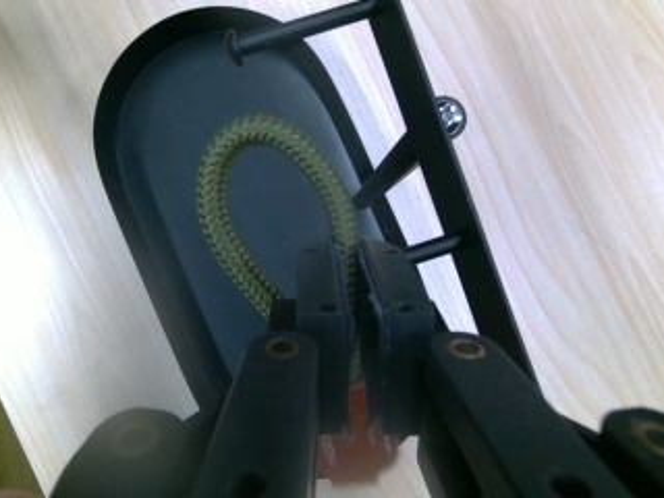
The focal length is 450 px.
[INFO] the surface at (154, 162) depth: 29.2 centimeters
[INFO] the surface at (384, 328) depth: 7.8 centimeters
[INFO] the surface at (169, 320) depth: 29.1 centimeters
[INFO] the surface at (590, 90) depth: 31.1 centimeters
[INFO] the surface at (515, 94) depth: 30.8 centimeters
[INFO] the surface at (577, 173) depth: 31.0 centimeters
